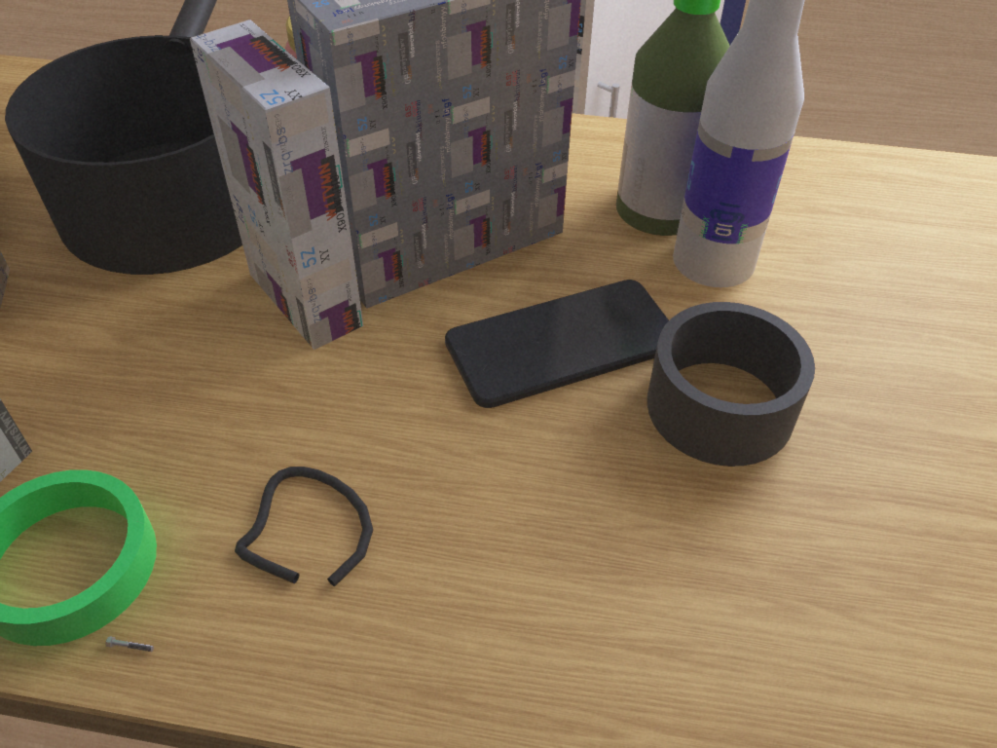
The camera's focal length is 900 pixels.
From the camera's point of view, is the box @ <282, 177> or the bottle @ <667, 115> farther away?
the bottle
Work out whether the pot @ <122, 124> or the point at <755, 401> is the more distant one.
the pot @ <122, 124>
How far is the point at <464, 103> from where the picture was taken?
0.556 m
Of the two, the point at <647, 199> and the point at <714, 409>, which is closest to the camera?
the point at <714, 409>
